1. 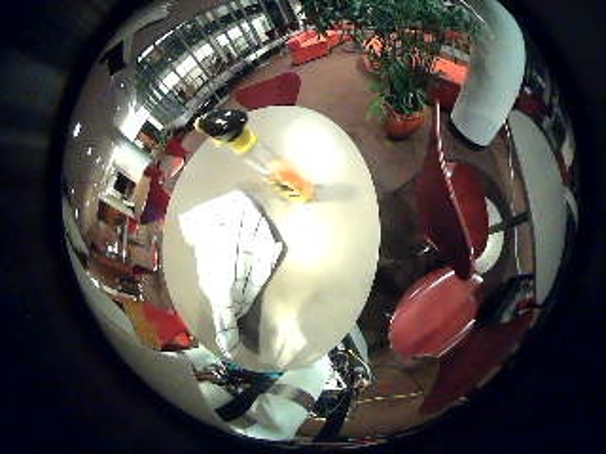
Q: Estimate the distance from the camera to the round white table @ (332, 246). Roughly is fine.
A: Roughly 0.26 metres.
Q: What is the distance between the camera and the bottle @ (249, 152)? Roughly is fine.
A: Roughly 0.17 metres.
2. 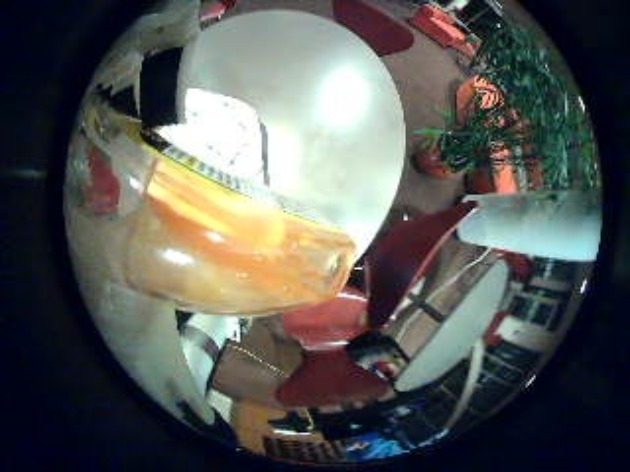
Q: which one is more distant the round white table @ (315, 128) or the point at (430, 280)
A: The point at (430, 280).
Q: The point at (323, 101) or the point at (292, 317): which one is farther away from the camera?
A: The point at (292, 317).
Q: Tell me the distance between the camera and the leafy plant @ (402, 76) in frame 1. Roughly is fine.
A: Roughly 0.66 metres.
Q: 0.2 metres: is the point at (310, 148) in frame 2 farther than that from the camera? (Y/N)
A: Y.
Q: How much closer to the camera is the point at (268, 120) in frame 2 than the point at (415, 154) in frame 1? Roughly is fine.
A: 0.89 metres.
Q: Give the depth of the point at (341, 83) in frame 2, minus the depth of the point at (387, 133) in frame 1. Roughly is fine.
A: -1.01 metres.
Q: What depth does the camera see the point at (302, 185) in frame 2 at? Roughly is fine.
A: Roughly 0.26 metres.
